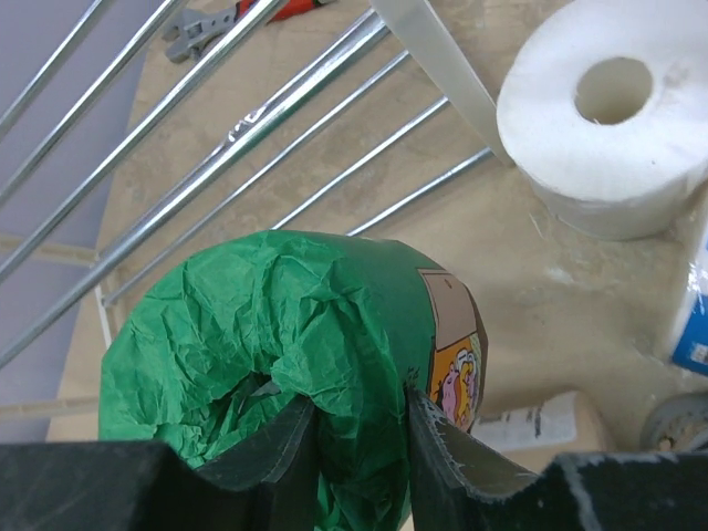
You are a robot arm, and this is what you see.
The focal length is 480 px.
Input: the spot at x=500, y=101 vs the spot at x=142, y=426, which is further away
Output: The spot at x=500, y=101.
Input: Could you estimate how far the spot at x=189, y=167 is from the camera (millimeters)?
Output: 547mm.
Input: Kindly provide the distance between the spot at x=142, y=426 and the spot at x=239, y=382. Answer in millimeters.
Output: 38mm.
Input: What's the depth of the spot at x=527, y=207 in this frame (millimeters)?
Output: 345mm.
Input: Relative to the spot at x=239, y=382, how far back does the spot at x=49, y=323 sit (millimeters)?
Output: 149mm.
